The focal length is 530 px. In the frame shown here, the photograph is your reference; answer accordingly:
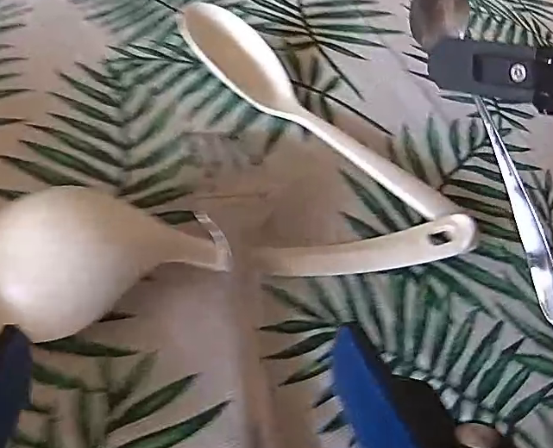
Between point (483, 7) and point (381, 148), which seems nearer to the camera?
point (381, 148)

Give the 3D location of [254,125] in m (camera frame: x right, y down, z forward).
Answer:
(-0.008, -0.040, 0.212)

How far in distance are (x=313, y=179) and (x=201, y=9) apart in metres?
0.09

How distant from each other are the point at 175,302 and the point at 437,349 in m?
0.09

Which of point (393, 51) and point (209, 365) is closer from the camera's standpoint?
point (209, 365)

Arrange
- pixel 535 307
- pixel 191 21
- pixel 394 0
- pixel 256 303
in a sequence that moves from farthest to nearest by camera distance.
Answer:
pixel 394 0 > pixel 191 21 > pixel 535 307 > pixel 256 303

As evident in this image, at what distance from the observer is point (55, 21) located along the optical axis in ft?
0.75

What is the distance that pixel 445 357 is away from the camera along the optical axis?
171 millimetres

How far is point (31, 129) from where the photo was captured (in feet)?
0.62

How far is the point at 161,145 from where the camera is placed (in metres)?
0.20

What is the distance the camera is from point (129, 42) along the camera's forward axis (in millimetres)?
228

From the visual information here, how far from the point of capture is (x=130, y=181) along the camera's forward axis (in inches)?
7.26

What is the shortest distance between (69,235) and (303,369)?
0.262 ft

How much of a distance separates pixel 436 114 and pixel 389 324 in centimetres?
11.5

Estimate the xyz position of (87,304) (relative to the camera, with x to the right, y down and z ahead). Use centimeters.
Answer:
(-5.2, 2.3, 14.1)

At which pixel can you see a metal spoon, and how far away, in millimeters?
[520, 196], 220 millimeters

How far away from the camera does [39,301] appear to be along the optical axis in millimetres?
134

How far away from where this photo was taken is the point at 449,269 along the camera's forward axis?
0.19 m
